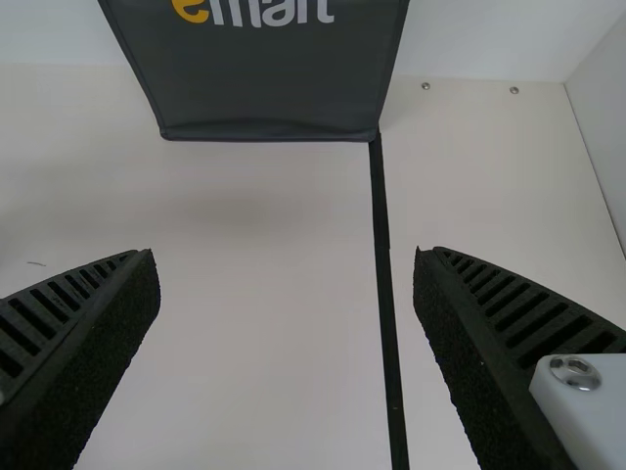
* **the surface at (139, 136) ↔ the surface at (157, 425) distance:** 0.37 metres
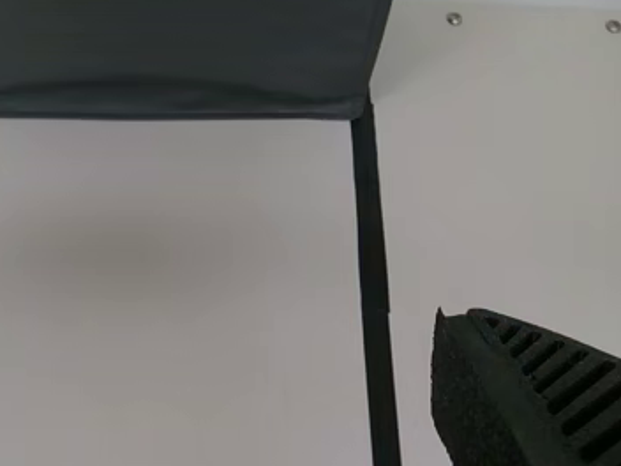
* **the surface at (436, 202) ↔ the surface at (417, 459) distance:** 0.19 metres
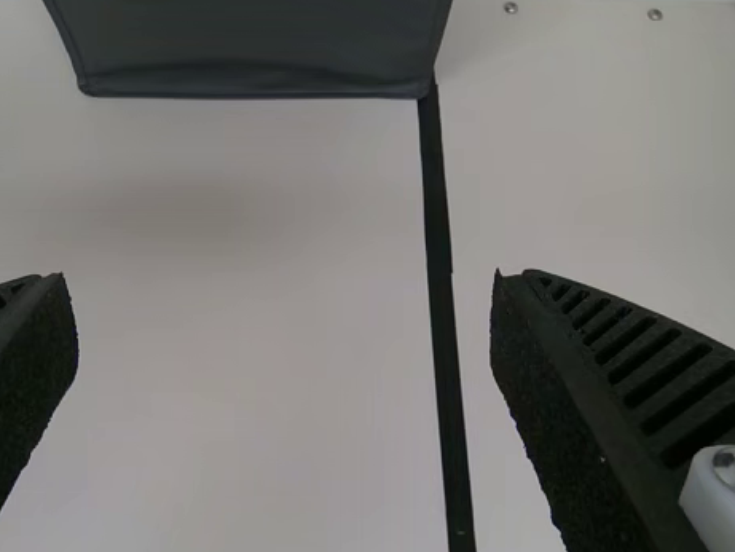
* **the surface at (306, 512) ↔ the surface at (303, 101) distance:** 0.32 metres
